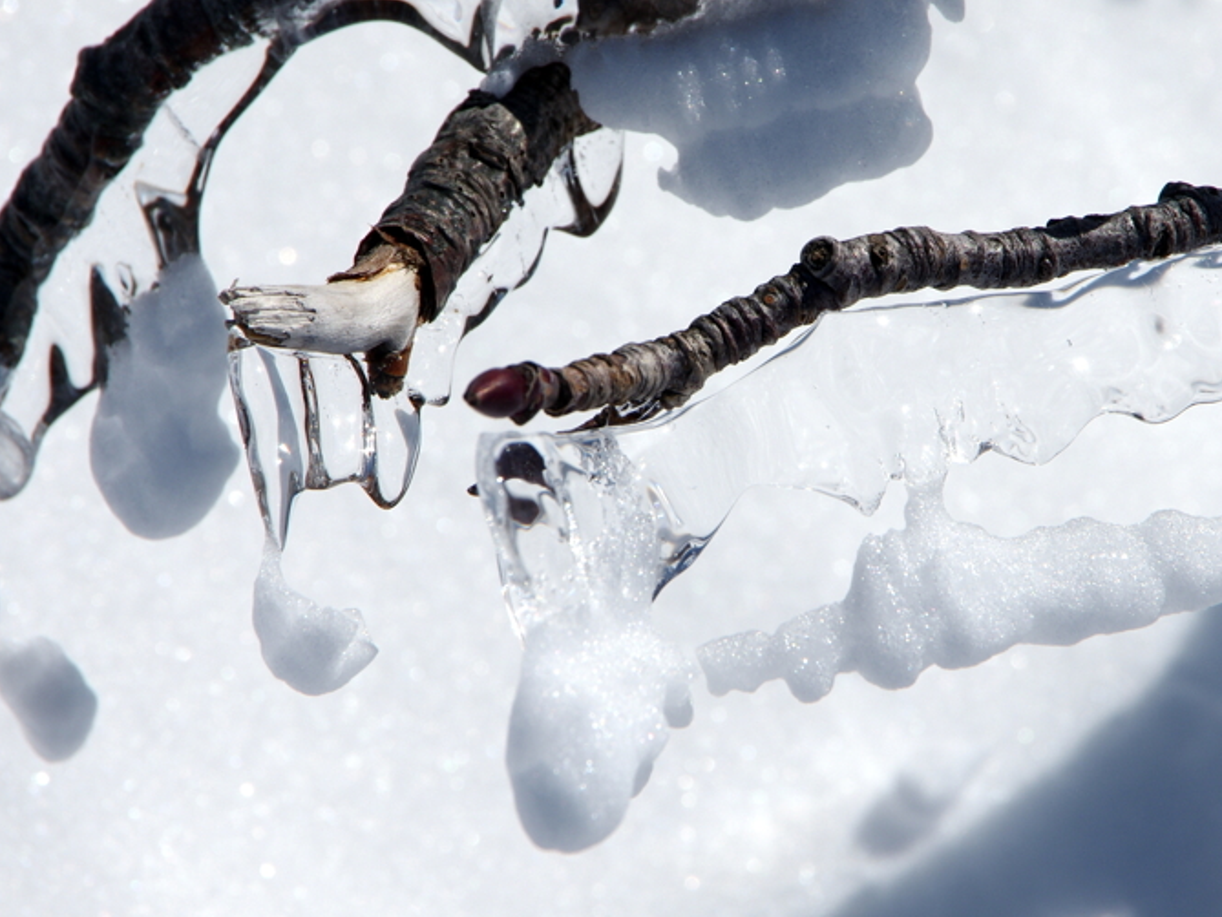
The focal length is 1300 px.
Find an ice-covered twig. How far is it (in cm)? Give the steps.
Pixel: (424, 229)
Endpoints: (293, 347), (570, 83)
Size in pixels = √((570 − 293)² + (347 − 83)²) = 383 px
True size ≈ 5.1 cm
Depth = focal length × true size / size in pixels = 1300 × 5.1 / 383 = 17.3 cm
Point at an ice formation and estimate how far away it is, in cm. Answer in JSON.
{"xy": [956, 413], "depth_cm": 20.1}
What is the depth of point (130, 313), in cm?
22.9
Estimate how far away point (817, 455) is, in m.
0.194
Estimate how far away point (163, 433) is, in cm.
23.5
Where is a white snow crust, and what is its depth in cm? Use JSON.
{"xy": [1016, 589], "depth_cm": 21.1}
